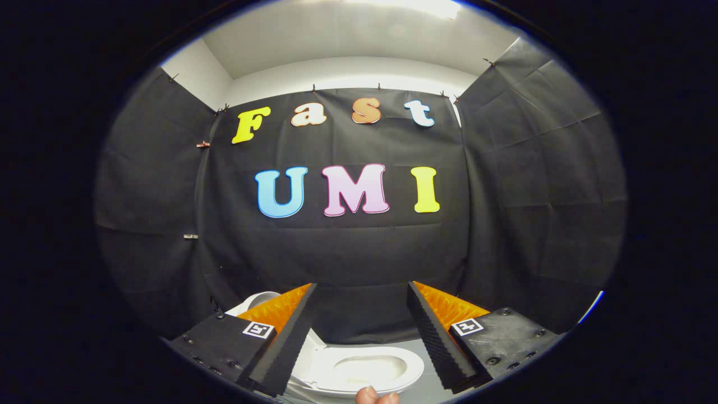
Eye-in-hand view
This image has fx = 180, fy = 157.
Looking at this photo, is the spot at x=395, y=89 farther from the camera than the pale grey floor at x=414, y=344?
Yes
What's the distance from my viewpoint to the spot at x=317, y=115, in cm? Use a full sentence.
The depth of the spot at x=317, y=115 is 104.5cm.
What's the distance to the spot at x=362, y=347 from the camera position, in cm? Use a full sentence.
The camera sees the spot at x=362, y=347 at a depth of 87.0cm.
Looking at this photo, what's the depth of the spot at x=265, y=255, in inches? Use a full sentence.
The camera sees the spot at x=265, y=255 at a depth of 34.9in.
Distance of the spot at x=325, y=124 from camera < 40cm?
No
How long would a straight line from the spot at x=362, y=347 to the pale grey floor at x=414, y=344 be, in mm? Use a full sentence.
The distance separating the spot at x=362, y=347 and the pale grey floor at x=414, y=344 is roughly 349mm.
